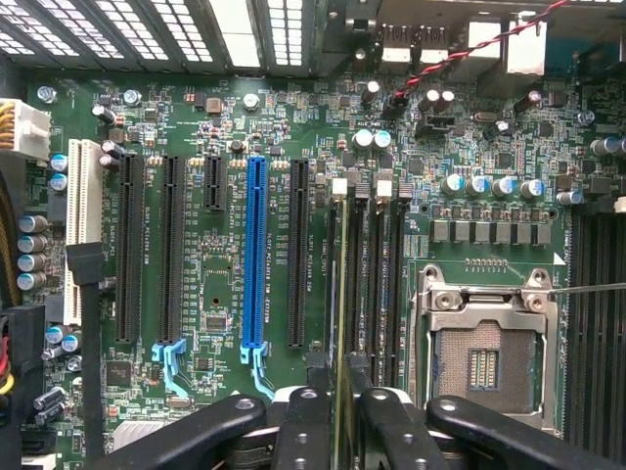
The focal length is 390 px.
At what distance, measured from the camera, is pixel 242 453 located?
0.299ft

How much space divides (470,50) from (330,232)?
0.321ft

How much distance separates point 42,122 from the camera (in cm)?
18.3

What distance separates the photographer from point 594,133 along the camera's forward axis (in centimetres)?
19.7

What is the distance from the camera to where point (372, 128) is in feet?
0.636

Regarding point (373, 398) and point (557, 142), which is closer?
point (373, 398)

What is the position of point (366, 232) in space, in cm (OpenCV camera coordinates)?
(2.7, -0.4, 19.3)

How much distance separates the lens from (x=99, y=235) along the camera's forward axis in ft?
0.610

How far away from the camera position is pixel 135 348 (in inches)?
7.53

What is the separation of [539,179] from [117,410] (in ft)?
0.799

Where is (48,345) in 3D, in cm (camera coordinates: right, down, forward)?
(-12.8, 5.1, 18.4)

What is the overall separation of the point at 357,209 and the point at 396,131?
45 mm

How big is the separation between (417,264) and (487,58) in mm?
100

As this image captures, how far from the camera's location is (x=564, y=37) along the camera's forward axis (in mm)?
181

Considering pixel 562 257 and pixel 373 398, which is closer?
pixel 373 398

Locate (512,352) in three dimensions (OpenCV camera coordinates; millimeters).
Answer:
(101, 57, 193)

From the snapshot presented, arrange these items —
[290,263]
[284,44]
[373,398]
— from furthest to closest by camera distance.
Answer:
[290,263]
[284,44]
[373,398]

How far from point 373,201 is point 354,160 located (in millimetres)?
23

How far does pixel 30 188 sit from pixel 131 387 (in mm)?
111

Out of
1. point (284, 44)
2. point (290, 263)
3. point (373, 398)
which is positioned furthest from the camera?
point (290, 263)

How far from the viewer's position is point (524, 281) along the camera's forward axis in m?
0.196

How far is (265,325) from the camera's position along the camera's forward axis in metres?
0.193

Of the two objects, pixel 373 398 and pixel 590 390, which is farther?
pixel 590 390
